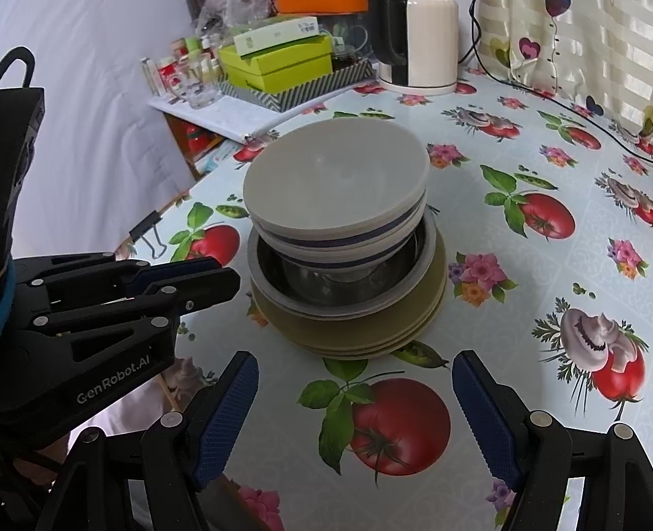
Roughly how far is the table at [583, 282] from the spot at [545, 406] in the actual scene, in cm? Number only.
12.2
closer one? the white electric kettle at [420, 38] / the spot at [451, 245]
spot at [451, 245]
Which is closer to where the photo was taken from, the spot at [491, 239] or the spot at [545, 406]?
spot at [545, 406]
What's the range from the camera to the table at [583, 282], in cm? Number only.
20.7
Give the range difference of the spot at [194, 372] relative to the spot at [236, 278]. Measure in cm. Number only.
6.2
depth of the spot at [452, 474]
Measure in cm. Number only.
15.2
